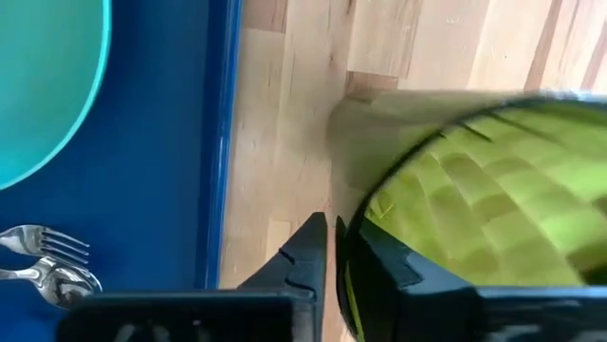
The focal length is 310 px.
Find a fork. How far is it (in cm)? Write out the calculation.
Position in the image: (30, 238)
Endpoints: (42, 255), (48, 228)
Span in the image = √((48 - 42)² + (255 - 228)²) = 28 px
Physical span ≈ 2.2 cm
Distance = focal length · physical span / span in the image = 310 · 2.2 / 28 = 24.4 cm
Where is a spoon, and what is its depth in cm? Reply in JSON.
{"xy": [66, 283], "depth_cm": 23.6}
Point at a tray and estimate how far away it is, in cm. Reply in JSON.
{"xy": [127, 191], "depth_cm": 22.8}
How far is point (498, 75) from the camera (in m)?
0.224
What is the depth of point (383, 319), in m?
0.069
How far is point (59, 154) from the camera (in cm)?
21.6
